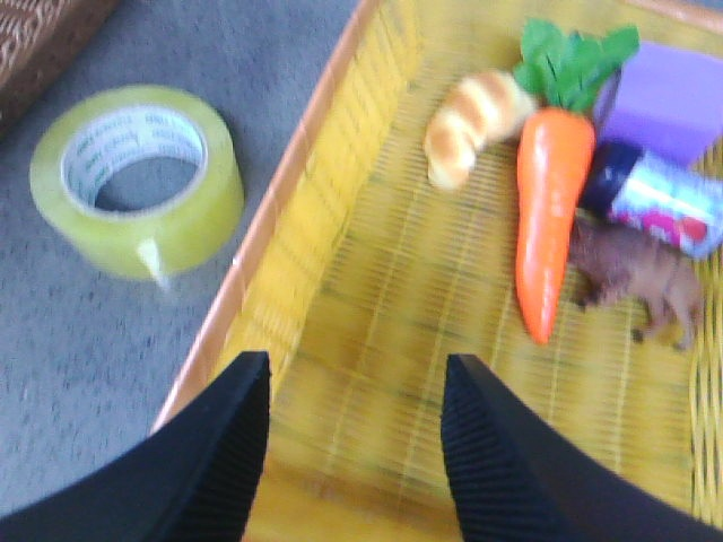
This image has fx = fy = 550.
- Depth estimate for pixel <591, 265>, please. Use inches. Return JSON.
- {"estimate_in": 12.7}
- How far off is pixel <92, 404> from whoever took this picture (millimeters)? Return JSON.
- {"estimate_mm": 304}
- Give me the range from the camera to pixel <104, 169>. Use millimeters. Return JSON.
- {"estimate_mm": 358}
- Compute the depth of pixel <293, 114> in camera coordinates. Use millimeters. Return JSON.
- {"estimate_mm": 396}
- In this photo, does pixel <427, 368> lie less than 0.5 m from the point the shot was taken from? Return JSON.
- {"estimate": true}
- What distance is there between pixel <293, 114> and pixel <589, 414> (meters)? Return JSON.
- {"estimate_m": 0.269}
